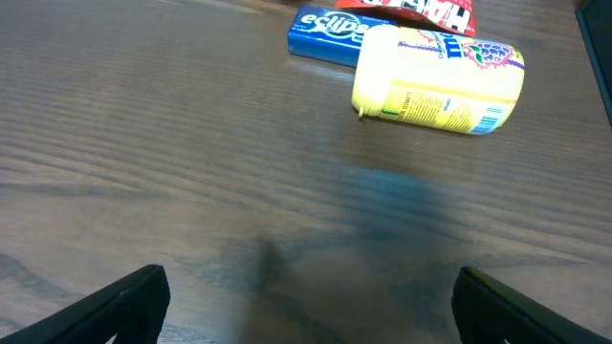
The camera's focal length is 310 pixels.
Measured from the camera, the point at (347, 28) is 231 mm away.
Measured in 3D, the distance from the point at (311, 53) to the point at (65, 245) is 206 mm.
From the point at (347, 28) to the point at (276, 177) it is 125 mm.
